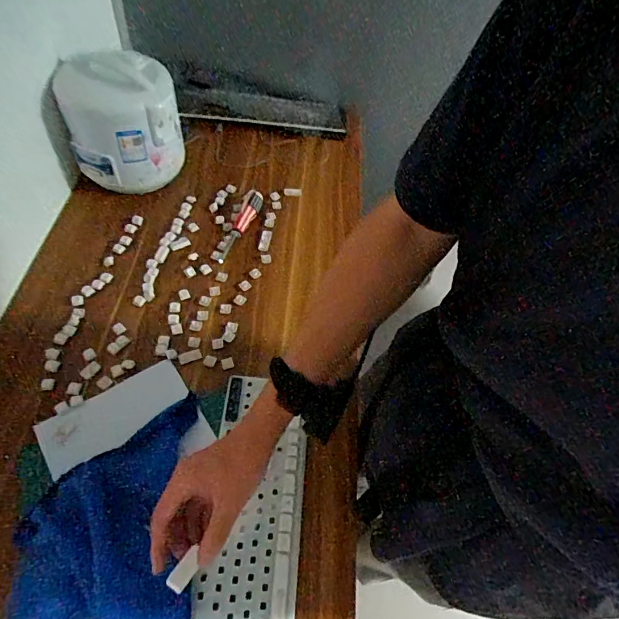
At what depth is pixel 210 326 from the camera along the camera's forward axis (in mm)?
760

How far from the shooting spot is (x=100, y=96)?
832 mm

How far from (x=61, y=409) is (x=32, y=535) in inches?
7.30

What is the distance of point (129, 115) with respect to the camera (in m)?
0.856

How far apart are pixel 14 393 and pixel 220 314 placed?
33.2 cm

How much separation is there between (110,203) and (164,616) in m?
0.775

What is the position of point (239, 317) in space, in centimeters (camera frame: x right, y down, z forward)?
(-12.3, 1.4, 77.5)

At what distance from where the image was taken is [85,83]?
0.830m

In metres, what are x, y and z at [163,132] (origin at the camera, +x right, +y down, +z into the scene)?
(-0.292, -0.355, 0.875)

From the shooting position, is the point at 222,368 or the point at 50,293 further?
the point at 50,293

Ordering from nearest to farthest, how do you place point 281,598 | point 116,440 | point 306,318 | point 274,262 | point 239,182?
point 281,598 → point 116,440 → point 306,318 → point 274,262 → point 239,182

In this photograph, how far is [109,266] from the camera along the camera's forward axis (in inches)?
32.72

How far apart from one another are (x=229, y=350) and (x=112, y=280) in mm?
262

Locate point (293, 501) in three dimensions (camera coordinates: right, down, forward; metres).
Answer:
(-0.021, 0.264, 0.601)

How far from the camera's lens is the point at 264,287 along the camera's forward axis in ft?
2.691

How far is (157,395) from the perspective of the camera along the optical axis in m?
0.703

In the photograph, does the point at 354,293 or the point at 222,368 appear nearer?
the point at 222,368

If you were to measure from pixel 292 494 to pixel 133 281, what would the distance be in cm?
47.7

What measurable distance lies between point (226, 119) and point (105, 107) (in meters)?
0.298

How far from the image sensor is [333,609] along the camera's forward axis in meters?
0.560

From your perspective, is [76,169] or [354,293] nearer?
[354,293]

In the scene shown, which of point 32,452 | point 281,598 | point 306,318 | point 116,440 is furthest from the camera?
point 306,318

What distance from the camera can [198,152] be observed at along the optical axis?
3.416 feet
